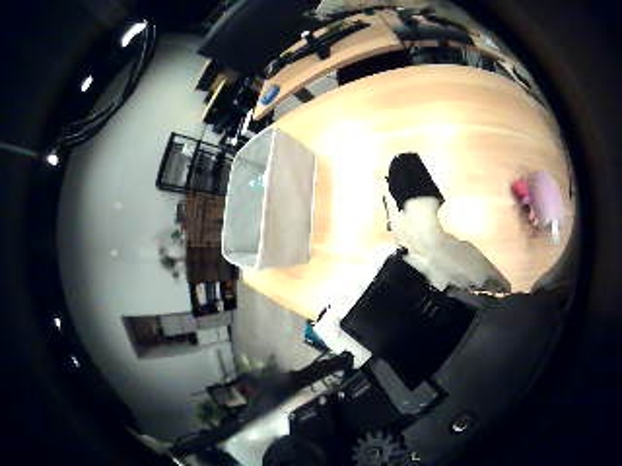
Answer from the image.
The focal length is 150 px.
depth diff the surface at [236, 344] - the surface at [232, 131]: 0.35 meters
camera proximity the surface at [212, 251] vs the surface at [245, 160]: the surface at [245, 160]
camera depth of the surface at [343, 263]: 0.33 meters
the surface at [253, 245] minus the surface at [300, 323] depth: -0.85 meters
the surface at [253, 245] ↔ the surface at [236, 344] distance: 3.35 meters
